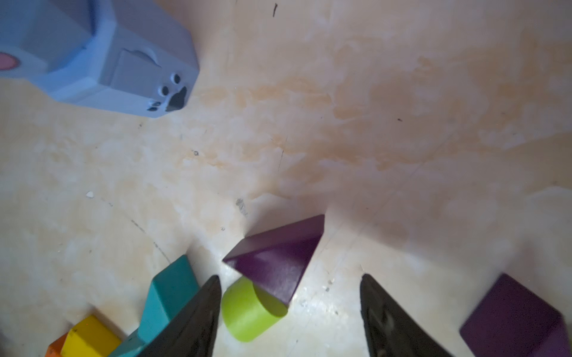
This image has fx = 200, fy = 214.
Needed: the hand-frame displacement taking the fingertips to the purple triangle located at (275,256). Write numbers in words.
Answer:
left by one centimetre / up by one centimetre / forward by one centimetre
